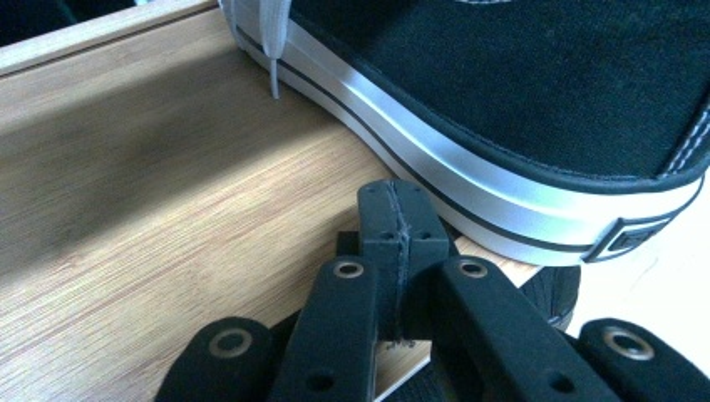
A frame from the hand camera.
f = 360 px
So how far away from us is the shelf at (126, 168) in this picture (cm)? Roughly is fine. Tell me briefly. 13 cm from the camera.
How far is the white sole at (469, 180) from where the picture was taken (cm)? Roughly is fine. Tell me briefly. I'd say 9 cm.
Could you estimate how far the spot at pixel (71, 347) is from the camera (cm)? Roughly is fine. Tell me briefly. Around 10 cm.
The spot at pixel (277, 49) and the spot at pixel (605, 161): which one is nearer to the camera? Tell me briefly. The spot at pixel (605, 161), it seems.
